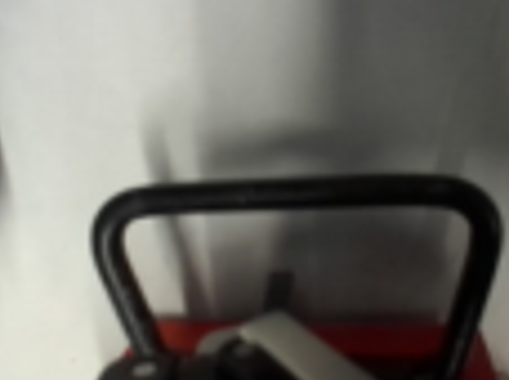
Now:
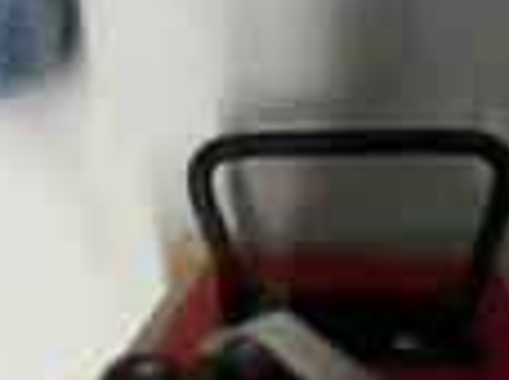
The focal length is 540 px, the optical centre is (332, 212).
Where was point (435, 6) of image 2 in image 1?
[407, 144]
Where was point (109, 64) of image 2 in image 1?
[35, 196]
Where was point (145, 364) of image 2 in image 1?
on the gripper
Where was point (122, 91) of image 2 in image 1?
[52, 224]
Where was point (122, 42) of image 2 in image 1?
[49, 173]
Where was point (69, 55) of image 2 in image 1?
out of view
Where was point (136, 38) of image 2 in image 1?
[64, 169]
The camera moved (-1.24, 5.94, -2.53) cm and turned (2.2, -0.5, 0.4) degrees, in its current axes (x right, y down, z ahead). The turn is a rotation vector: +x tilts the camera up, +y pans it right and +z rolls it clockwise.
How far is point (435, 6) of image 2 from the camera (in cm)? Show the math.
In image 1: (407, 144)
Lens distortion: small
Without the rotation = (407, 144) rotated by (-2.2, 0.5, -0.4) degrees = (411, 164)
Disparity in y = 164 - 6 = 158 px
Pixels from centre = 164 - 212 = -48 px
Depth = (focal length × move down - pixels from centre × move ahead) / disparity = (540 × 5.94 - (-48) × (-2.53)) / 158 = (3207.6 - 121.44) / 158 = 3086.16 / 158 = 19.5 cm
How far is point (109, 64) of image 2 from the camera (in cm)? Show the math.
In image 1: (35, 196)
Lens distortion: small
Without the rotation = (35, 196) rotated by (-2.2, 0.5, -0.4) degrees = (41, 219)
Disparity in y = 219 - 64 = 155 px
Pixels from centre = 219 - 212 = 7 px
Depth = (focal length × move down - pixels from centre × move ahead) / disparity = (540 × 5.94 - 7 × (-2.53)) / 155 = (3207.6 - (-17.71)) / 155 = 3225.31 / 155 = 20.8 cm
